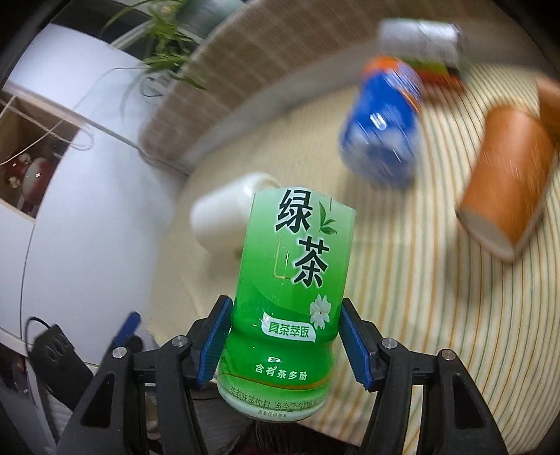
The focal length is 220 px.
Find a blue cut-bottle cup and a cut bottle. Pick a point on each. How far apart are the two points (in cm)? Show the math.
Blue cut-bottle cup: at (383, 133), depth ≈ 11.7 cm
Cut bottle: at (294, 298), depth ≈ 8.6 cm
Gap across the image ≈ 11.3 cm
Depth gap = 11.7 - 8.6 = 3.1 cm
Straight-line distance = √(gap across the image² + depth gap²) = √(11.3² + 3.1²) = 11.7 cm
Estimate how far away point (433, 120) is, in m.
0.148
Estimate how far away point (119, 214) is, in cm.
45.0
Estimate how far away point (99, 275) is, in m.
0.398
